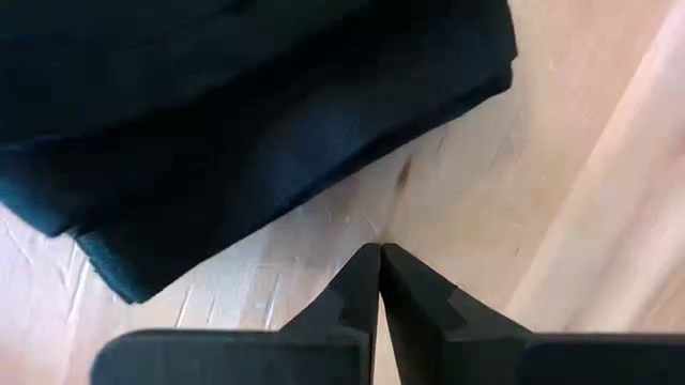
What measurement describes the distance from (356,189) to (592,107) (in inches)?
2.92

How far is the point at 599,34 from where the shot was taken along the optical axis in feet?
0.31

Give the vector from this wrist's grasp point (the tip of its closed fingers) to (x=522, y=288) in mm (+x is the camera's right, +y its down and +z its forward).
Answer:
(51, 13, 9)

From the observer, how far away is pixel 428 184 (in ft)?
0.34

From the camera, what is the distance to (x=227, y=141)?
87mm

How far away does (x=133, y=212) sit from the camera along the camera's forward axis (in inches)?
3.38

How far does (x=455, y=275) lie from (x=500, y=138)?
46mm

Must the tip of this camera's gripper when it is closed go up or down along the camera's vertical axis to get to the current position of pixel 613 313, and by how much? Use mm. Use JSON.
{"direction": "down", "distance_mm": 25}

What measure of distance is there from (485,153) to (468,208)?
1.7 cm

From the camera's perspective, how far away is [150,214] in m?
0.09

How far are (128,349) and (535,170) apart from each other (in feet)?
0.36

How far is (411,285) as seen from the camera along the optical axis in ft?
0.24

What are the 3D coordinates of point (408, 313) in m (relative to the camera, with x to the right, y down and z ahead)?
(0.013, 0.025, 0.073)

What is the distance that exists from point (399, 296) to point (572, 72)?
8.0 cm

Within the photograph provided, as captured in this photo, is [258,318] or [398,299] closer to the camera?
[398,299]

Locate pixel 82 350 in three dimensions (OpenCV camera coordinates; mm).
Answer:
(-79, 46, 103)

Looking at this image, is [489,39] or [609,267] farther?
[609,267]

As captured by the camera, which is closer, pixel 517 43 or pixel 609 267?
pixel 517 43

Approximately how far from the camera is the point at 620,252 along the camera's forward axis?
11.9 centimetres

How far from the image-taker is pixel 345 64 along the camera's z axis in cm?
8.7

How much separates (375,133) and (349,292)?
1.64 inches

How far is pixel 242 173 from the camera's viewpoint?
89mm

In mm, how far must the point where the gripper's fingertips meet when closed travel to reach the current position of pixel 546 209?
56

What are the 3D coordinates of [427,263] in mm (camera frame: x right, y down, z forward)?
(26, 22, 110)

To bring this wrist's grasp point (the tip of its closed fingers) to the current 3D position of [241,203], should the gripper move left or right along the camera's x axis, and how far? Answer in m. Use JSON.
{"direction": "left", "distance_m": 0.037}
